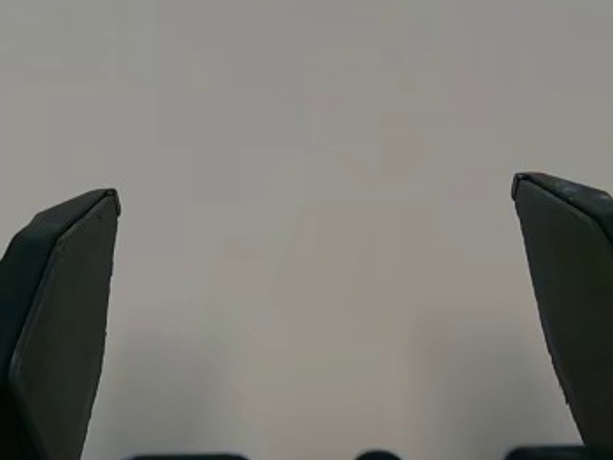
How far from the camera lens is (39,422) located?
0.276ft

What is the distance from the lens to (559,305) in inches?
4.29

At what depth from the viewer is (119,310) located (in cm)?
18.8

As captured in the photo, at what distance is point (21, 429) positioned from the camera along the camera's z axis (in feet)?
0.269

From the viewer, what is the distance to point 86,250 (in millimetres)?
108

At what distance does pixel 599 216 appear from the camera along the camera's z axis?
0.100 metres

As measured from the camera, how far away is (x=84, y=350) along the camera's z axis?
4.12 inches

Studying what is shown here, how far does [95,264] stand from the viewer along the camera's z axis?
111mm

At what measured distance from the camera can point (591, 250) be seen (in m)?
0.100
